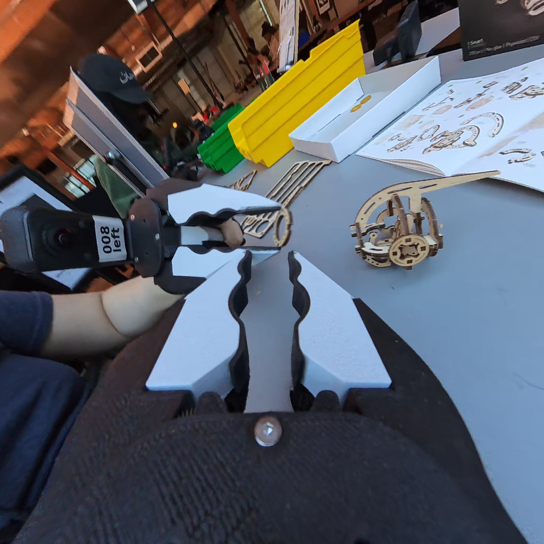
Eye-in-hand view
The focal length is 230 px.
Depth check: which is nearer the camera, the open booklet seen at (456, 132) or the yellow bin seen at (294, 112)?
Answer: open booklet
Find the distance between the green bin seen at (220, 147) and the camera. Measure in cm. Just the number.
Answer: 71.9
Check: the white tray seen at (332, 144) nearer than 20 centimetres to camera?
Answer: No.
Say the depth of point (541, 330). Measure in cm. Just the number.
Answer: 10.9
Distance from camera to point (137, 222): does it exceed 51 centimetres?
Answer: No.
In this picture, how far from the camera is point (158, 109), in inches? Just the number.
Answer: 183.2
